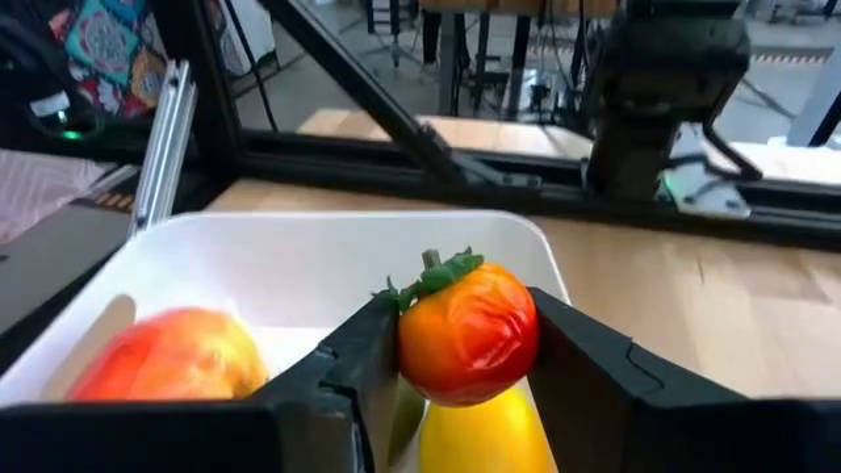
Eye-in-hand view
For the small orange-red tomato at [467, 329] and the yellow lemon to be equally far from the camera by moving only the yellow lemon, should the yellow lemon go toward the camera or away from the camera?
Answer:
toward the camera
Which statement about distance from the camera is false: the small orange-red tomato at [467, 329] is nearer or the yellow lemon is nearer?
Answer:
the yellow lemon is nearer
